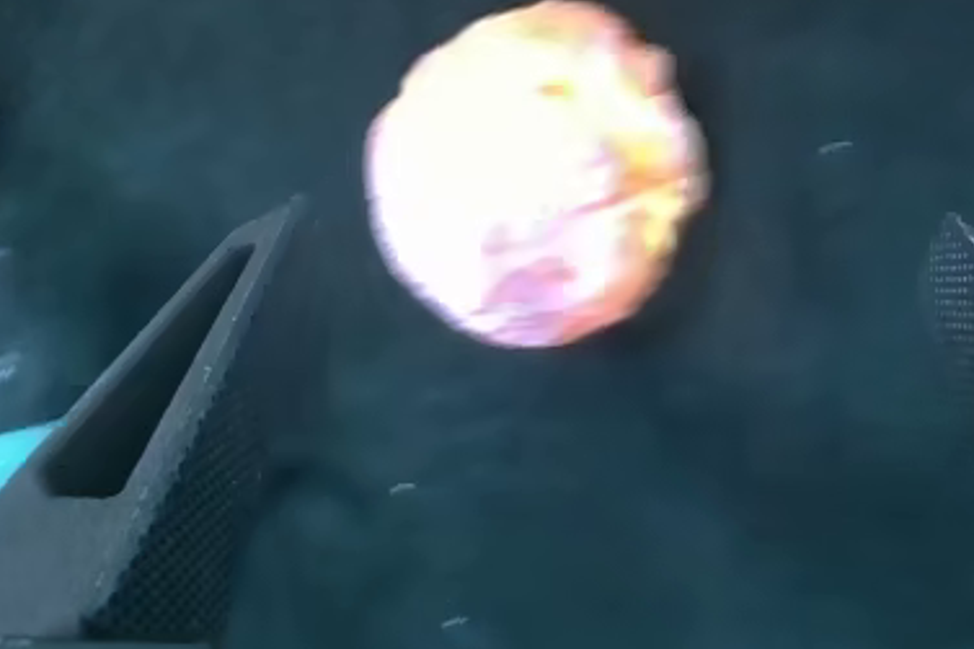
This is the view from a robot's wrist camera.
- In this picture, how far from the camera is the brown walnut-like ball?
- Roughly 0.168 m from the viewpoint.
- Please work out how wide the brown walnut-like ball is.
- My estimate is 0.075 m.
